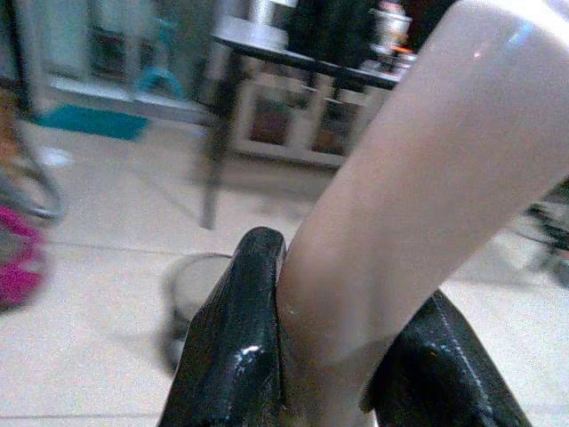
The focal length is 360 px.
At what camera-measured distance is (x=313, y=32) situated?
3.153ft

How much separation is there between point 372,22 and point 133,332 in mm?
991

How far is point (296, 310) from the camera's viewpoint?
0.201 feet

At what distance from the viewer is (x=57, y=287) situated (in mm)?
943

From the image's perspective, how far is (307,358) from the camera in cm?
6.2

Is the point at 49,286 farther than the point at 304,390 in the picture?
Yes

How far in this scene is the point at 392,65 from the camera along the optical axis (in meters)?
1.09

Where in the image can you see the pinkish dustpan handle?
[427, 160]

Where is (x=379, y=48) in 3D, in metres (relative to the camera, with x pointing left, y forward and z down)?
(-0.270, 1.034, -0.460)

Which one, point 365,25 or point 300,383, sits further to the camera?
point 365,25

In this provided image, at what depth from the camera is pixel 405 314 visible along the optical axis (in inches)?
2.27

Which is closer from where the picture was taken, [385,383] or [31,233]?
[385,383]

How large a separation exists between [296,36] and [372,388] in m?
1.06

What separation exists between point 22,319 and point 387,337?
42.00 inches

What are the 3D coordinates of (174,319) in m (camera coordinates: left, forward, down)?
(0.238, 0.776, 0.239)

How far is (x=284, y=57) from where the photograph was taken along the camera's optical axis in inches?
38.18

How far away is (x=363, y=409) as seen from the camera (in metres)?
0.07

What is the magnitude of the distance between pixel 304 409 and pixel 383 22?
111.7 centimetres
